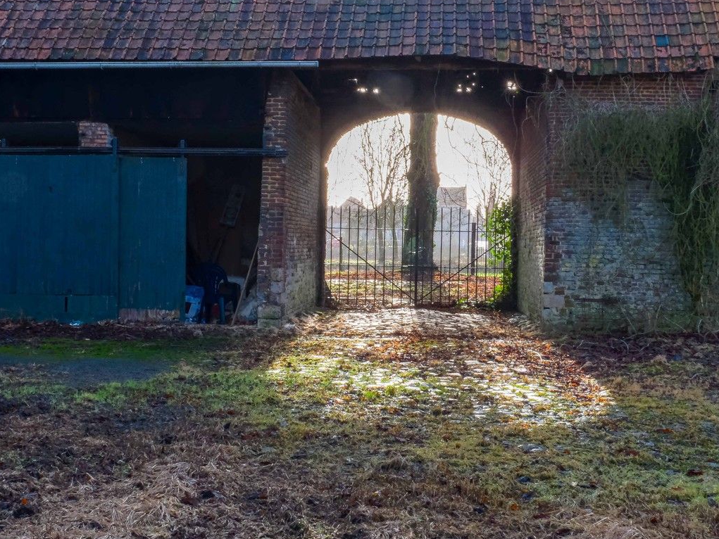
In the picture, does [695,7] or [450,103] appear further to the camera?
[450,103]

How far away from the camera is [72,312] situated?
12.0 m

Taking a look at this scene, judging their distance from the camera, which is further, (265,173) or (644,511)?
(265,173)

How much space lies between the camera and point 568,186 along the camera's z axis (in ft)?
40.0

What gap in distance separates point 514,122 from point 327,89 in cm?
336

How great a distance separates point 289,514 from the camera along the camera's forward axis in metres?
4.68

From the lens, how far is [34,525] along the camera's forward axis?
14.4 feet

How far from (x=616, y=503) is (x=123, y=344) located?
706 cm

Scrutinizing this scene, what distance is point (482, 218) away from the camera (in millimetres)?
22716

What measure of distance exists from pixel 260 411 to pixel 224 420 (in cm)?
42

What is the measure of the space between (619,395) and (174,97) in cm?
717

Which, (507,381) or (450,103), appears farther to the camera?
(450,103)

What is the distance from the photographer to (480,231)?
23347 millimetres

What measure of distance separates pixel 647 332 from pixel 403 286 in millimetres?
9937

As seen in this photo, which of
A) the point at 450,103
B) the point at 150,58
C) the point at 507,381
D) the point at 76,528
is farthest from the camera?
the point at 450,103

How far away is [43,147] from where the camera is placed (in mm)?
12342

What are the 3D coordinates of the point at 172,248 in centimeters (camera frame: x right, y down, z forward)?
(-250, -28, 1193)

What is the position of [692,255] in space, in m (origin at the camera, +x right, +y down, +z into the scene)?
(4.34, -0.20, 11.92)

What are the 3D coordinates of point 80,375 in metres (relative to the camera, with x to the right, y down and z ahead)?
(-2.68, 1.01, 8.66)

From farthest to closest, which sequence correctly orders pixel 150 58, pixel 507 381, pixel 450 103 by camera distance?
pixel 450 103, pixel 150 58, pixel 507 381

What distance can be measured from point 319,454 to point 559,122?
24.8 ft

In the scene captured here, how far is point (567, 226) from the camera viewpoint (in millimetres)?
12249

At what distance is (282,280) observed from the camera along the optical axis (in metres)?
12.2
